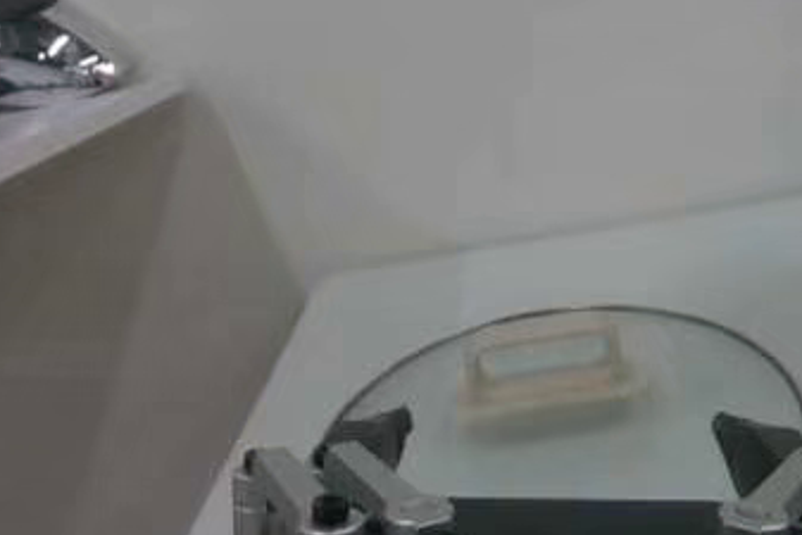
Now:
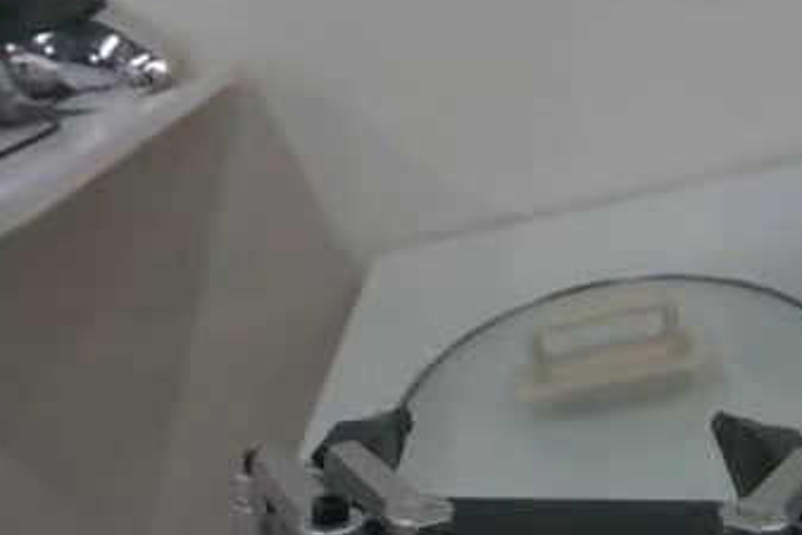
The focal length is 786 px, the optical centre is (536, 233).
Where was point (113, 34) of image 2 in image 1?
[62, 33]
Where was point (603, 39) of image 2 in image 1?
[561, 71]
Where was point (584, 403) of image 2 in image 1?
[521, 428]
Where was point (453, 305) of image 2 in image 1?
[395, 327]
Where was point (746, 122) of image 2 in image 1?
[698, 161]
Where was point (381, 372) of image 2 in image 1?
[316, 391]
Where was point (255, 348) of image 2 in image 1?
[188, 367]
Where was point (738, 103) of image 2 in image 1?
[692, 142]
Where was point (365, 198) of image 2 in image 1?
[313, 217]
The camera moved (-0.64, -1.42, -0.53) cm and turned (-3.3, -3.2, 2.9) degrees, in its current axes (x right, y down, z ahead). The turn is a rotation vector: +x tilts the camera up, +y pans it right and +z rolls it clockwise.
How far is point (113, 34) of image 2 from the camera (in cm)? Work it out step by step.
In image 1: (62, 33)
Lens distortion: small
With the camera's turn undone = (62, 33) rotated by (3.3, 3.2, -2.9) degrees = (103, 14)
Shift in y = 14 - 34 = -20 px
Pixels from centre = 14 - 233 = -219 px
Depth = (focal length * move down - pixels from centre * move ahead) / shift = (786 * (-1.42) - (-219) * (-0.53)) / (-20) = (-1116.12 - 116.07) / (-20) = -1232.19 / (-20) = 61.6 cm
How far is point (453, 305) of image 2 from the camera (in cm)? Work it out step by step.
In image 1: (395, 327)
Lens distortion: small
With the camera's turn undone = (395, 327) rotated by (3.3, 3.2, -2.9) degrees = (444, 287)
Shift in y = 287 - 305 = -18 px
Pixels from centre = 287 - 233 = 54 px
Depth = (focal length * move down - pixels from centre * move ahead) / shift = (786 * (-1.42) - 54 * (-0.53)) / (-18) = (-1116.12 - (-28.62)) / (-18) = -1087.5 / (-18) = 60.4 cm
